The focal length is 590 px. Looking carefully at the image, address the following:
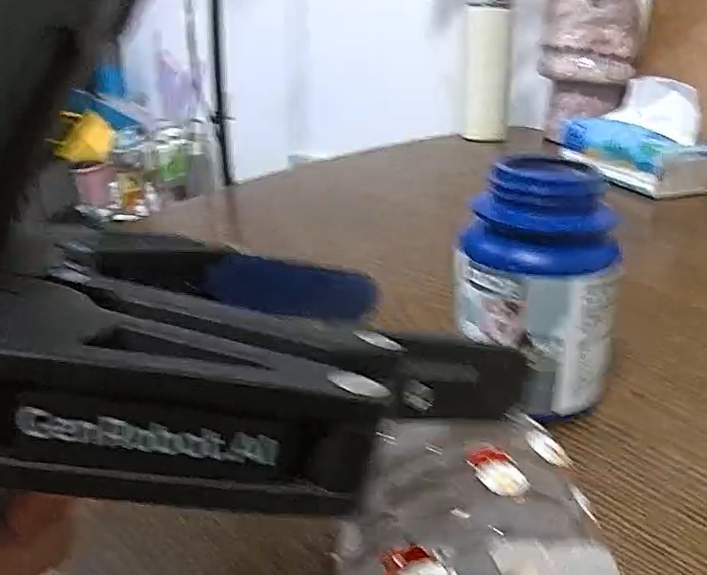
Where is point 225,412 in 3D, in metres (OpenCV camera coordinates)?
(-0.017, 0.015, 0.074)

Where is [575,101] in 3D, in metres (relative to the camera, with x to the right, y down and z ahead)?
(0.275, -0.261, 0.721)

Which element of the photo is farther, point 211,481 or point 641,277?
point 641,277

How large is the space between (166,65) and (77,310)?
2.313 meters

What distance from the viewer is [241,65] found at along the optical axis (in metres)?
1.641

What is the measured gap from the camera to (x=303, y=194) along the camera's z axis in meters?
0.571

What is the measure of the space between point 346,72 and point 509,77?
0.606m

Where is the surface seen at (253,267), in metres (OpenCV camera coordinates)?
(-0.031, -0.007, 0.180)

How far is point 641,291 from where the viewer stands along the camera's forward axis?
0.331 m

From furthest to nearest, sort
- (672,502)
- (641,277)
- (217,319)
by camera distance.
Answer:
1. (641,277)
2. (672,502)
3. (217,319)

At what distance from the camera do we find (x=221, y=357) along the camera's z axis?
81mm

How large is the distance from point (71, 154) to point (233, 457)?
8.804ft

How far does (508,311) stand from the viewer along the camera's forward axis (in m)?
0.204

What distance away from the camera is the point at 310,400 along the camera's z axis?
7.5 centimetres

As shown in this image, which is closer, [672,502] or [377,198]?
[672,502]

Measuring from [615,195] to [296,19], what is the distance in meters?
1.097

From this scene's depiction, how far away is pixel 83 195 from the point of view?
2584 millimetres

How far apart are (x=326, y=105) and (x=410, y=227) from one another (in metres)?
1.002

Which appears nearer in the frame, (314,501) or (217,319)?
(314,501)

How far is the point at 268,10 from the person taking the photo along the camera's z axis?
1.457 metres

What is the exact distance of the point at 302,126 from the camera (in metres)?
1.467

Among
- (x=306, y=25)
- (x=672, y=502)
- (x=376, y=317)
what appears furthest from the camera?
(x=306, y=25)

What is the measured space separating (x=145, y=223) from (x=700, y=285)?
0.488 m
